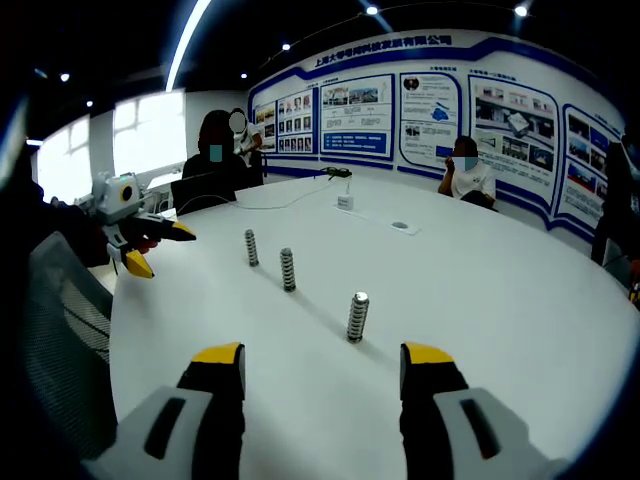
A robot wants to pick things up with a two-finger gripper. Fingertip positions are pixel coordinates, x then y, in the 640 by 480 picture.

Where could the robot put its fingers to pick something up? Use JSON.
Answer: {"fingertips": [[273, 272], [303, 271]]}

